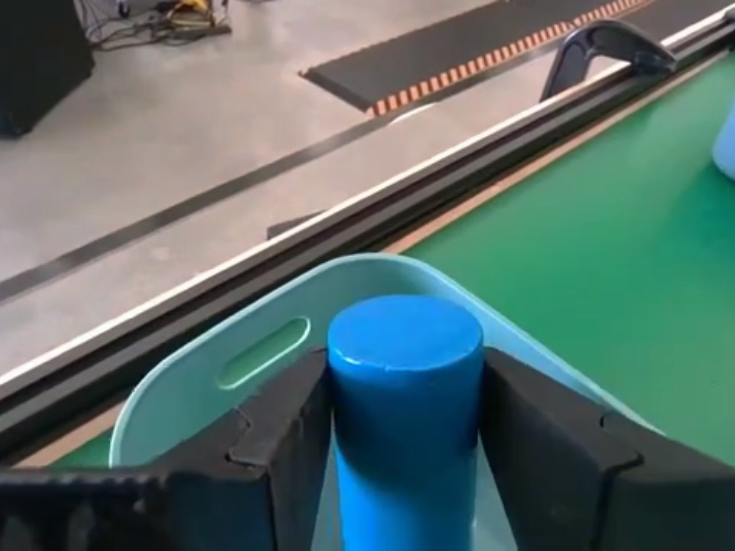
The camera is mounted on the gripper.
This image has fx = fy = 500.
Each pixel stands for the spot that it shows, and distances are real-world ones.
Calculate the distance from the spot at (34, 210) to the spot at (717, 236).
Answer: 177 cm
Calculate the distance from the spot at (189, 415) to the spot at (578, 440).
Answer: 10 cm
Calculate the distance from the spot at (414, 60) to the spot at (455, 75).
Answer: 22 cm
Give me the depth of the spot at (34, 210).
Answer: 152 cm
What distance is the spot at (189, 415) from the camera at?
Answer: 13 cm
